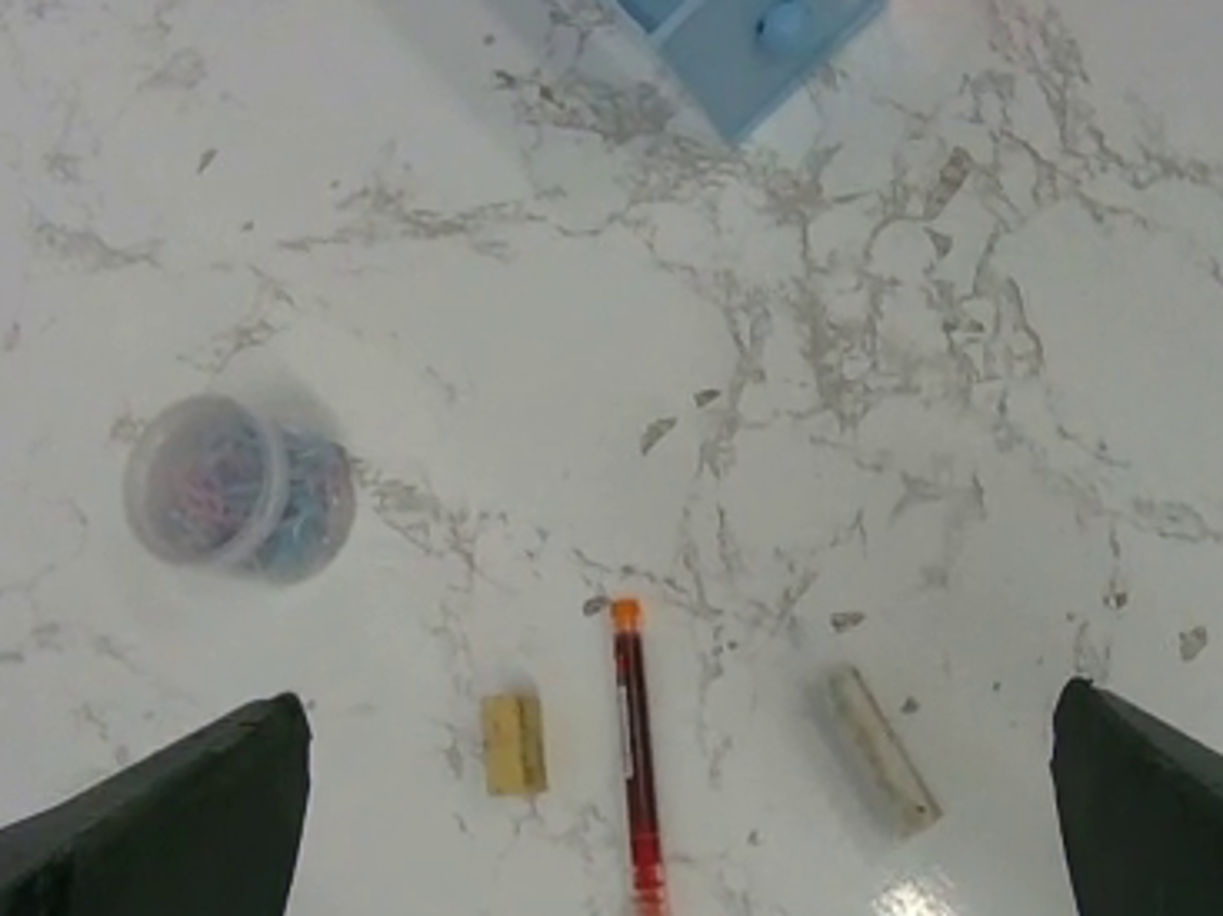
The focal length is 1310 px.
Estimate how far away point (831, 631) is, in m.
0.418
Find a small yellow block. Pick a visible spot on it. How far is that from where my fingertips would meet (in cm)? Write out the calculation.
Where the fingertips would meet: at (674, 721), depth ≈ 14.9 cm
Small yellow block: at (511, 717), depth ≈ 42.5 cm
Ahead = object depth - fingertip depth = 42.5 - 14.9 = 27.6 cm
Right of the fingertips ≈ -5.6 cm
Down from the fingertips ≈ 3.3 cm
Distance = sqrt(ahead^2 + right^2 + down^2) = sqrt(27.6^2 + (-5.6)^2 + 3.3^2) = 28.4 cm
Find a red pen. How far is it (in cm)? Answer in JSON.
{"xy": [644, 827], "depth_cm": 41.8}
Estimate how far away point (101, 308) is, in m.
0.523
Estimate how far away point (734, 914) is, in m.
0.413
